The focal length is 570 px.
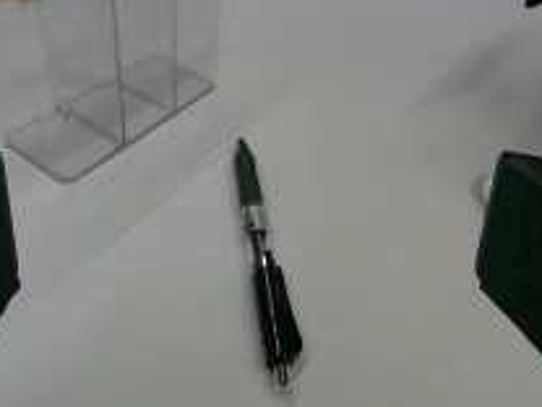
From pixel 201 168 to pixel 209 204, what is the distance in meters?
0.030

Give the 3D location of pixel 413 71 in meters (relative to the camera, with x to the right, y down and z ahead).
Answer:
(0.096, -0.090, 0.401)

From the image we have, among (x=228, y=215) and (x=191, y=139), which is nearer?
(x=228, y=215)

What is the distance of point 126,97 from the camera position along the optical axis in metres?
0.293

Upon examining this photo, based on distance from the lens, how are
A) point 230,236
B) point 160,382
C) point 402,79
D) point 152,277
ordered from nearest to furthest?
point 160,382, point 152,277, point 230,236, point 402,79

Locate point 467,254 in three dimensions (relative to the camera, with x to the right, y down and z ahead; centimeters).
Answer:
(9.3, 2.4, 28.2)

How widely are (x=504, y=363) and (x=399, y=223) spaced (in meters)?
0.082

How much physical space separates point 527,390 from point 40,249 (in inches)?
8.55

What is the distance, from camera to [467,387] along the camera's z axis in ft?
0.755

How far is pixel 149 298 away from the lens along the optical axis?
0.245 metres

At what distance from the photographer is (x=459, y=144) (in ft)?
1.132

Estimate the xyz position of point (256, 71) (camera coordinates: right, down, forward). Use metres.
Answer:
(-0.011, -0.089, 0.386)

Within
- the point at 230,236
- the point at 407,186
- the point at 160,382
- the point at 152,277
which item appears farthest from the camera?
the point at 407,186

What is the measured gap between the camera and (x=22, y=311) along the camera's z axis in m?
0.233

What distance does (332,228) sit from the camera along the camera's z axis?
11.30 inches

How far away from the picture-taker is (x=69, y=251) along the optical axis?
0.853ft

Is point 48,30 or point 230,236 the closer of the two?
point 48,30

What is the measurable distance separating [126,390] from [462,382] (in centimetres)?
13.2

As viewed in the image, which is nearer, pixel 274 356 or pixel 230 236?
pixel 274 356

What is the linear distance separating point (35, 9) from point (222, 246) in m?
0.133

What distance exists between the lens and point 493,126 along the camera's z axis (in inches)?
14.19

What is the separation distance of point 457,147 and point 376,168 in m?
0.054

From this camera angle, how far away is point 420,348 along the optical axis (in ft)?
0.791
